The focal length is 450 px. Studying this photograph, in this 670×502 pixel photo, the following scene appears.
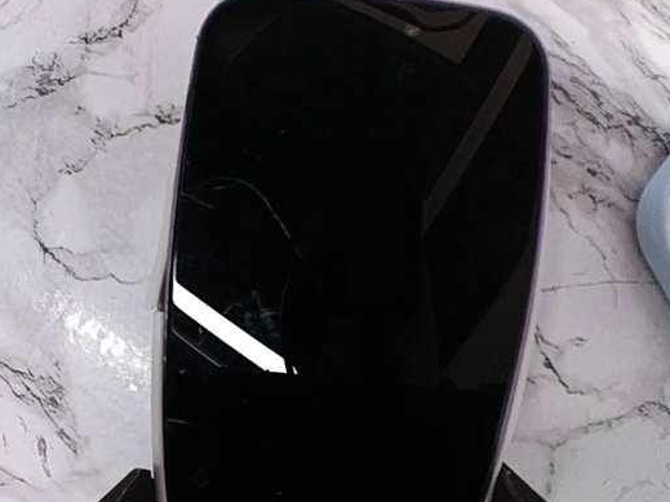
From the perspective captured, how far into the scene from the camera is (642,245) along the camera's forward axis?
9.6 cm

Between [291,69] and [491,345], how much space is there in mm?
69

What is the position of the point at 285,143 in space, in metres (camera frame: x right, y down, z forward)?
(-0.010, -0.021, 0.087)

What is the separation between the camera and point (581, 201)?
0.328 ft

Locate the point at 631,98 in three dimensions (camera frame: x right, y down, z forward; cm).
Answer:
(8.3, -4.3, 10.1)

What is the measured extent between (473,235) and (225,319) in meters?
0.052

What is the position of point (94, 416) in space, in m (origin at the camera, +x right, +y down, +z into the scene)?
(-0.061, 0.042, 0.097)

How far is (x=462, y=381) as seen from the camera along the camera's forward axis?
0.084m

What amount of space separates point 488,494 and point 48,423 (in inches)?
4.44

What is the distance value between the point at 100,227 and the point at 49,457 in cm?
6.7

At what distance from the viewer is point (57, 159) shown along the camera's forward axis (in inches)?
3.87

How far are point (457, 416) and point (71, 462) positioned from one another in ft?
0.329

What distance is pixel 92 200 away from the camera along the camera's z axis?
0.098 m

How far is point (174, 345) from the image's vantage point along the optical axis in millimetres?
86

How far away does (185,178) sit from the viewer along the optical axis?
3.44 inches

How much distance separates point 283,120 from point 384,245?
0.105 ft

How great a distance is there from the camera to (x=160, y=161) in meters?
0.099

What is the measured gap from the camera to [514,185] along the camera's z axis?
3.38 inches
